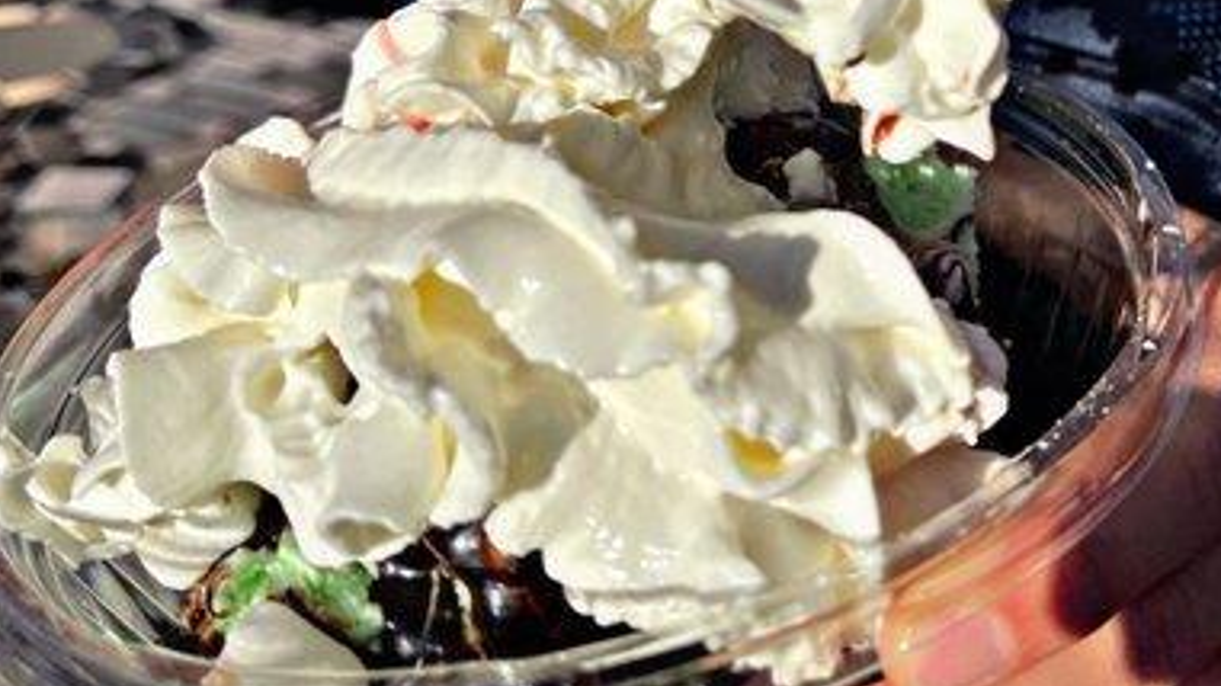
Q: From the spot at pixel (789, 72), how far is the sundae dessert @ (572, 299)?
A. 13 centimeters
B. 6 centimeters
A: B
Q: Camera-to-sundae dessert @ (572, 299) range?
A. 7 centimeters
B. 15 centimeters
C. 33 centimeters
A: C
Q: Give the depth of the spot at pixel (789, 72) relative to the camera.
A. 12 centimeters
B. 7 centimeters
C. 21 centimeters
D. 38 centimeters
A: D
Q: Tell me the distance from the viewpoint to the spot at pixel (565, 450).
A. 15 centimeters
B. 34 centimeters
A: B
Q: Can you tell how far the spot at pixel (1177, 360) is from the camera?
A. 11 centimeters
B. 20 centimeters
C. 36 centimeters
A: C
